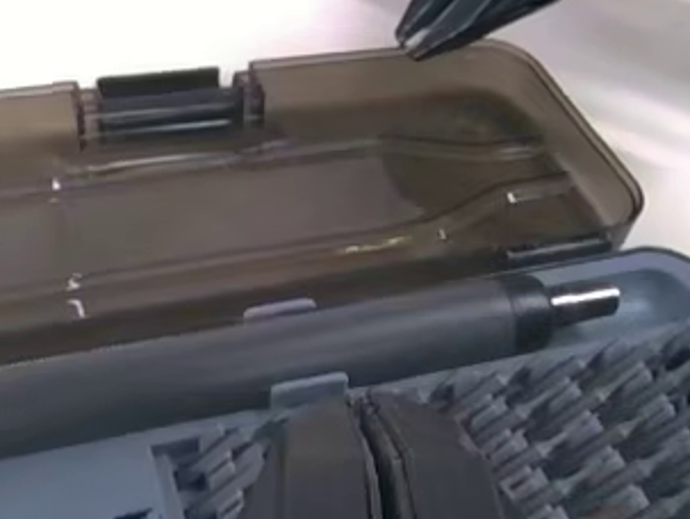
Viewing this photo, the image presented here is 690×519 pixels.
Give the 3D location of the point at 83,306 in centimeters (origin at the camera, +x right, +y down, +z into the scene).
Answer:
(-5.7, 1.0, 19.2)

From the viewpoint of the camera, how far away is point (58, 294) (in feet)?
0.64

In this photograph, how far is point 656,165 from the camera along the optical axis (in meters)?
0.25

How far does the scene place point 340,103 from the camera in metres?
0.25

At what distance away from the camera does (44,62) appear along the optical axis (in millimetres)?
252

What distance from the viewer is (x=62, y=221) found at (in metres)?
0.21

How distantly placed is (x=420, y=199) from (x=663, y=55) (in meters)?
0.11

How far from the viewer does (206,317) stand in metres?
0.19

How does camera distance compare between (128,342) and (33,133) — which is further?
(33,133)

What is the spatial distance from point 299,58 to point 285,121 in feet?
0.07

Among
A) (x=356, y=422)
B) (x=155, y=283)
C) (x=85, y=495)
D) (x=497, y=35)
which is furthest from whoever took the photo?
(x=497, y=35)

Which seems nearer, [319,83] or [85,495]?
[85,495]

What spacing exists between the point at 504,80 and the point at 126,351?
0.473ft

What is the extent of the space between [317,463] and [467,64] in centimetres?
20.2

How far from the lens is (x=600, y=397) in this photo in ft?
0.59

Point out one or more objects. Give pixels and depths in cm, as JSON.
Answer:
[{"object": "dark screwdriver handle", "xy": [224, 374], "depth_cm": 16.9}]

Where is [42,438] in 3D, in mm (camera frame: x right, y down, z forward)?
(-55, 33, 158)

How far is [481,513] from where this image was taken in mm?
72
